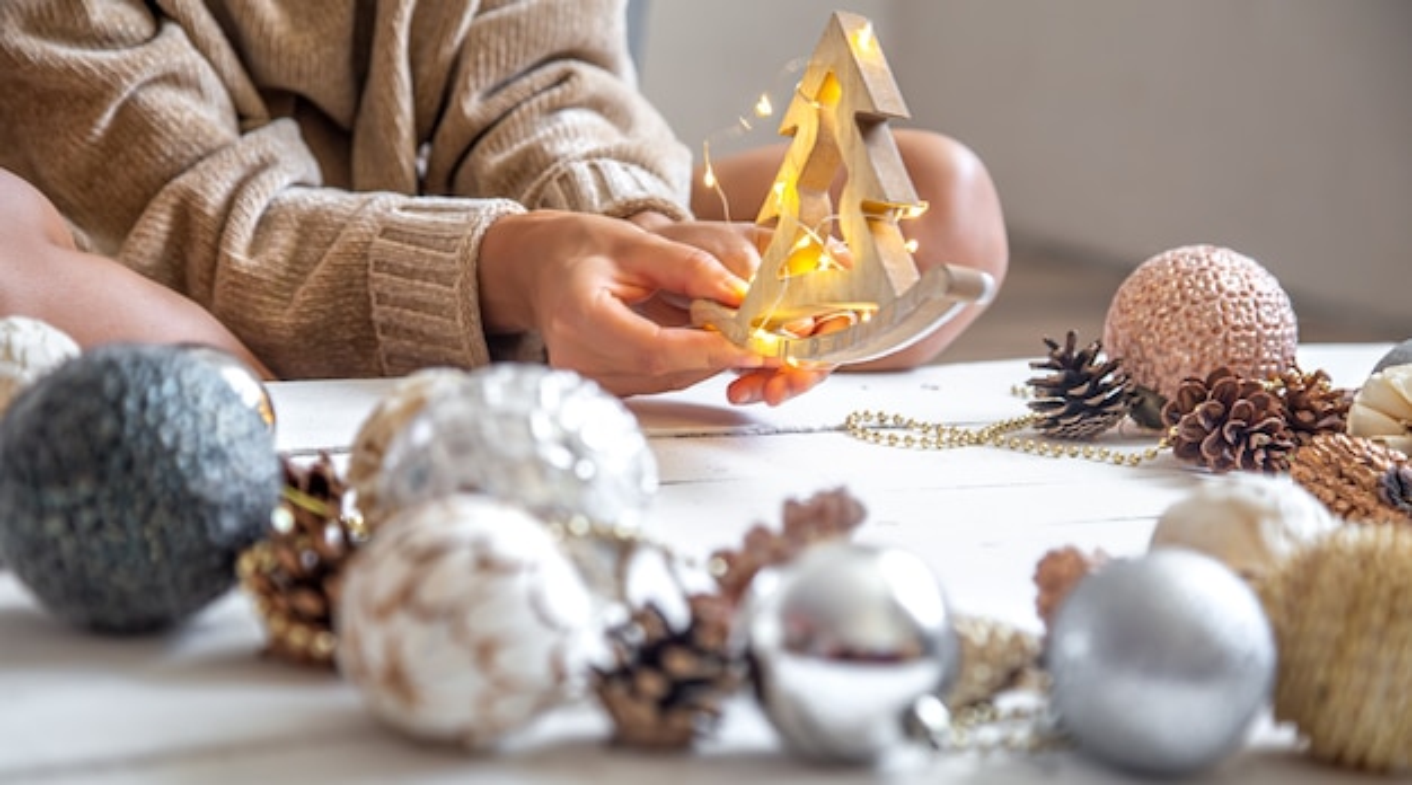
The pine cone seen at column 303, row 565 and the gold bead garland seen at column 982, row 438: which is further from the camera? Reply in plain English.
I think the gold bead garland.
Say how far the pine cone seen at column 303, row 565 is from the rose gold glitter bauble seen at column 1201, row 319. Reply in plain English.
Straight line: 0.500 meters.
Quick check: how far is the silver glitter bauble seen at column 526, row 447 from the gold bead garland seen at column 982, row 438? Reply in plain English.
Around 0.392 meters, point to point.
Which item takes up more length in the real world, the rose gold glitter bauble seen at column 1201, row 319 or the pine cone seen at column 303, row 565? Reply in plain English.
That's the rose gold glitter bauble.
